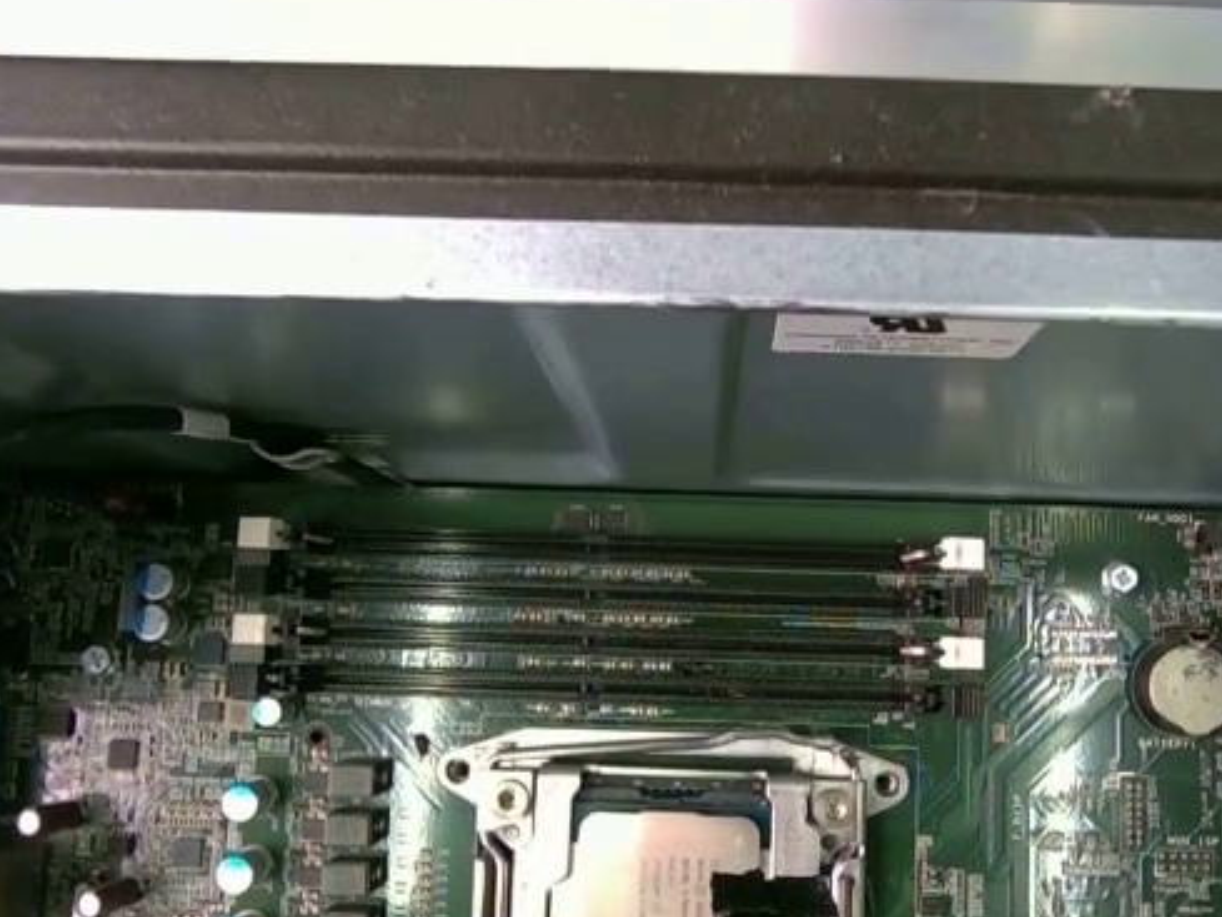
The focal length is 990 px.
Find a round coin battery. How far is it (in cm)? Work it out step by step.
Pixel: (1185, 680)
Edge pixels: (1185, 633), (1185, 735)
Size in the image = 735 - 633 = 102 px
Physical size ≈ 2.2 cm
Depth = focal length · physical size / size in the image = 990 · 2.2 / 102 = 21.4 cm
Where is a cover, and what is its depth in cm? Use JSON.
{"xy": [513, 798], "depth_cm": 21.1}
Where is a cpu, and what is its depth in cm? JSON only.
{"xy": [648, 883], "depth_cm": 20.7}
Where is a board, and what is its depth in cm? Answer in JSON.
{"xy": [1060, 775], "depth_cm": 21.7}
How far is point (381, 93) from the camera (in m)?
0.07
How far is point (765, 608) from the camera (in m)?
0.22
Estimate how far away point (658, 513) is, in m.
0.22
